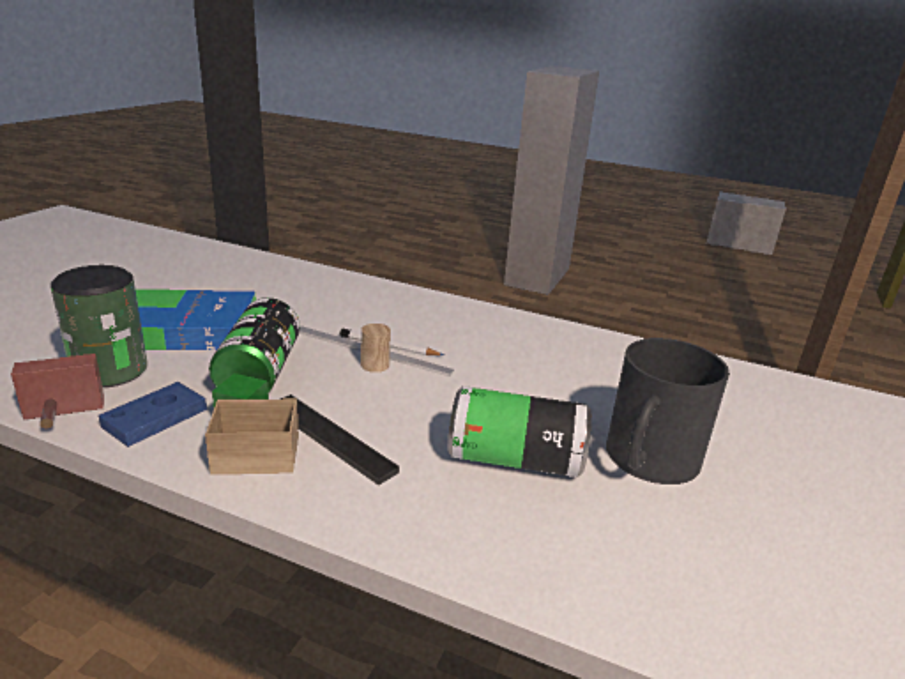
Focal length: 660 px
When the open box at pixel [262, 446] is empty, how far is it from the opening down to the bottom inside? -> 4.1 cm.
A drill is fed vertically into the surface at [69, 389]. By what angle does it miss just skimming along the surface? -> 0°.
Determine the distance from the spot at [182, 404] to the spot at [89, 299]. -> 13.3 cm.
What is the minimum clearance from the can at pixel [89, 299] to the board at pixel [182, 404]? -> 5.2 cm.
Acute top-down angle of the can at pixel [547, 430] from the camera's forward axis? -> 82°.
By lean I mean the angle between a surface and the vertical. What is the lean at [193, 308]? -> 90°.
